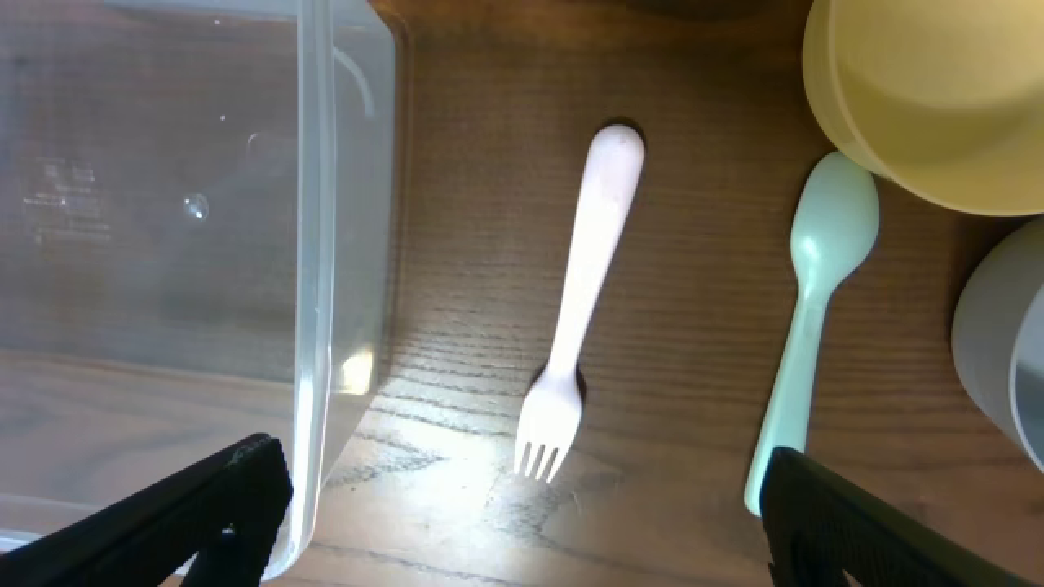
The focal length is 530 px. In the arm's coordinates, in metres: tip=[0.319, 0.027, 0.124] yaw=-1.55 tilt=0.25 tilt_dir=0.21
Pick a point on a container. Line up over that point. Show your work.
Container: pixel (198, 111)
Going straight down, the gripper lands at: (534, 316)
Error right in the image ~ -0.141 m
Error up in the image ~ 0.085 m
Image right, in the arm's axes = (cos(yaw), sin(yaw)) = (cos(-1.55), sin(-1.55)) = (0.021, -1.000)
Image up, in the arm's axes = (-sin(yaw), cos(yaw)) = (1.000, 0.021)
Move = error right * image right + error up * image up = -0.141 * (0.021, -1.000) + 0.085 * (1.000, 0.021) = (0.082, 0.143) m
Target = tip + move = (0.319, 0.027) + (0.082, 0.143) = (0.401, 0.170) m
Distance to move = sqrt(0.082**2 + 0.143**2) = 0.165 m
Lined up before moving (within 0.02 m)? 0.165 >= 0.02, so no
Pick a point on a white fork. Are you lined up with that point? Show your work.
White fork: pixel (548, 421)
Going straight down, the gripper lands at: (534, 316)
Error right in the image ~ 0.007 m
Error up in the image ~ -0.044 m
Image right, in the arm's axes = (cos(yaw), sin(yaw)) = (cos(-1.55), sin(-1.55)) = (0.021, -1.000)
Image up, in the arm's axes = (-sin(yaw), cos(yaw)) = (1.000, 0.021)
Move = error right * image right + error up * image up = 0.007 * (0.021, -1.000) + (-0.044) * (1.000, 0.021) = (-0.044, -0.008) m
Target = tip + move = (0.319, 0.027) + (-0.044, -0.008) = (0.275, 0.019) m
Distance to move = sqrt((-0.044)**2 + (-0.008)**2) = 0.045 m
Lined up (within 0.02 m)? 0.045 >= 0.02, so no
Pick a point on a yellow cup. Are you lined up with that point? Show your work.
Yellow cup: pixel (922, 67)
Going straight down, the gripper lands at: (534, 316)
Error right in the image ~ 0.146 m
Error up in the image ~ 0.100 m
Image right, in the arm's axes = (cos(yaw), sin(yaw)) = (cos(-1.55), sin(-1.55)) = (0.021, -1.000)
Image up, in the arm's axes = (-sin(yaw), cos(yaw)) = (1.000, 0.021)
Move = error right * image right + error up * image up = 0.146 * (0.021, -1.000) + 0.100 * (1.000, 0.021) = (0.103, -0.144) m
Target = tip + move = (0.319, 0.027) + (0.103, -0.144) = (0.422, -0.117) m
Distance to move = sqrt(0.103**2 + (-0.144)**2) = 0.177 m
Lined up (within 0.02 m)? 0.177 >= 0.02, so no
